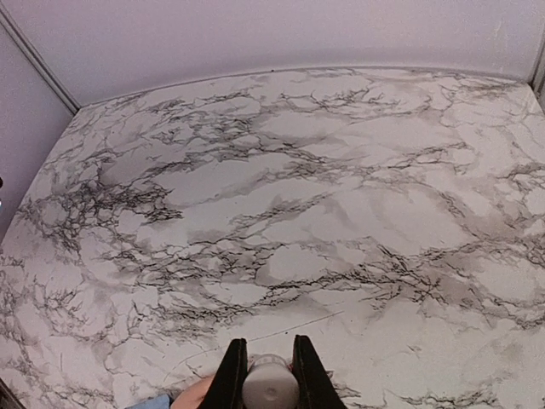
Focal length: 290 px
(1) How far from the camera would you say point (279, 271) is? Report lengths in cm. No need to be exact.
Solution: 31 cm
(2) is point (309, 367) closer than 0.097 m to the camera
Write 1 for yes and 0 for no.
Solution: 1
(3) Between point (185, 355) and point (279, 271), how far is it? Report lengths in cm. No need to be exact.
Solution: 14 cm
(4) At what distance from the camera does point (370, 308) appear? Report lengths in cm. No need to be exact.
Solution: 27 cm
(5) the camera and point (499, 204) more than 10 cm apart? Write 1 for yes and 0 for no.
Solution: 1
